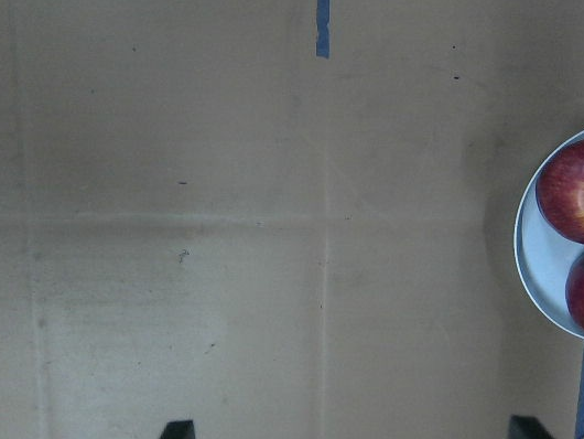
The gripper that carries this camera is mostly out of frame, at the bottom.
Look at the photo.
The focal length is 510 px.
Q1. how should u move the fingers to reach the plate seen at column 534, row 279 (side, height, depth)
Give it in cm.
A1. right 17.3cm; up 0.1cm; forward 26.6cm

